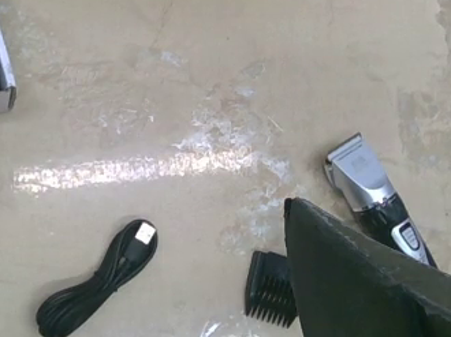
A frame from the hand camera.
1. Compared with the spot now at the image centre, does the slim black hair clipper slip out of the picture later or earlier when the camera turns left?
earlier
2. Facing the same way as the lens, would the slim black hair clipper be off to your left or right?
right
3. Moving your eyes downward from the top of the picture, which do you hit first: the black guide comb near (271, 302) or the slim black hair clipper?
the slim black hair clipper
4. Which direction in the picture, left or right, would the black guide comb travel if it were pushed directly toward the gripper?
left
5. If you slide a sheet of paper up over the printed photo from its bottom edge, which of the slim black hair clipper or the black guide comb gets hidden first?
the black guide comb
